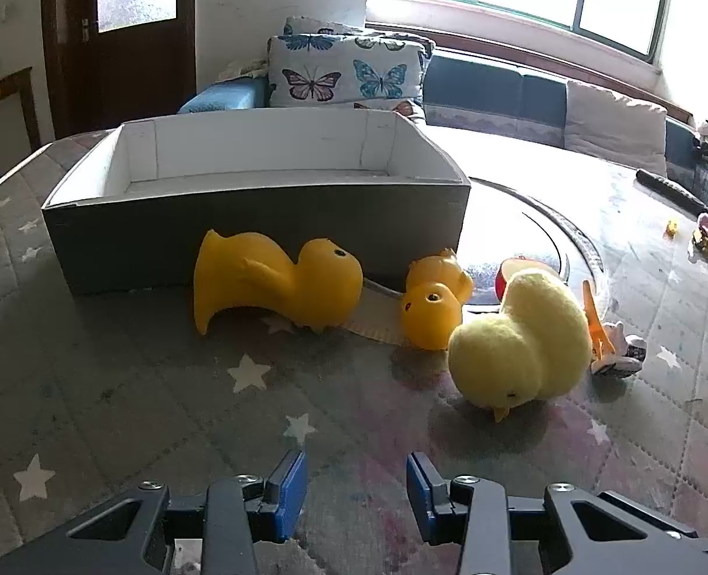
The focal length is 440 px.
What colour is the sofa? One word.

Blue

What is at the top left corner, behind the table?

A dark brown door

How far is the butterfly cushion at pixel [343, 75] from me, looking through this camera? [cm] Format: JSON

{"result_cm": 154.3}

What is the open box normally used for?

Holding or storing things

